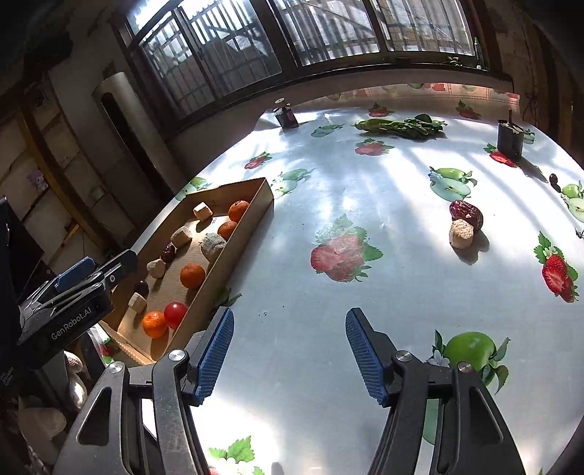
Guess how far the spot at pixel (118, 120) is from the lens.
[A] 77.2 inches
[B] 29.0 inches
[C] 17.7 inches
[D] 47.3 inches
[D] 47.3 inches
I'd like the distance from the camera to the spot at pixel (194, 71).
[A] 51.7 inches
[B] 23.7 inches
[A] 51.7 inches
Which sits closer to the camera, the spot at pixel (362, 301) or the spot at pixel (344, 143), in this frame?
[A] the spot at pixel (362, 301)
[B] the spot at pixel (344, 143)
[A] the spot at pixel (362, 301)
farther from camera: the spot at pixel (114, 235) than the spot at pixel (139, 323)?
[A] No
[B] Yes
[B] Yes
